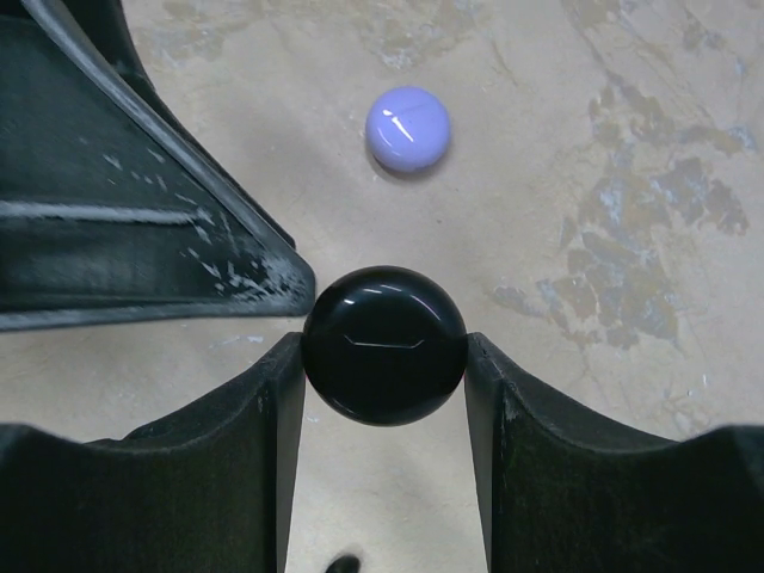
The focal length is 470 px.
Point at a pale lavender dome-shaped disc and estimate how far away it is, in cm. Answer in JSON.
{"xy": [407, 122], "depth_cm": 26.6}
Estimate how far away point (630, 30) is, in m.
0.30
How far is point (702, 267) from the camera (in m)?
0.29
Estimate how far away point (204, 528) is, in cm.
6.8
